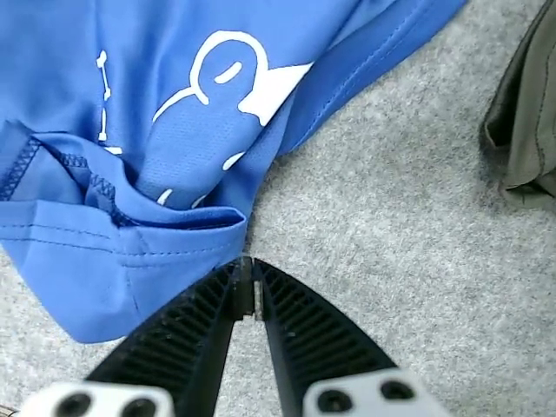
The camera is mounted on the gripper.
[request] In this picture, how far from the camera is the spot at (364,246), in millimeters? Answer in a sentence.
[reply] The depth of the spot at (364,246) is 202 mm.
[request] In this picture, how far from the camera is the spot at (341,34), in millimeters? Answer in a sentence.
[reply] The depth of the spot at (341,34) is 128 mm.
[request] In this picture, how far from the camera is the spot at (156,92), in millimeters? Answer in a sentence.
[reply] The depth of the spot at (156,92) is 152 mm.
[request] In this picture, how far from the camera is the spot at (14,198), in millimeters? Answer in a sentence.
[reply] The depth of the spot at (14,198) is 159 mm.
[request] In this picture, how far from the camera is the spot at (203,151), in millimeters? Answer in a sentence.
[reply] The depth of the spot at (203,151) is 139 mm.
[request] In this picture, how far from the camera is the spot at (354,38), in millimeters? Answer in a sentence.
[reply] The depth of the spot at (354,38) is 141 mm.
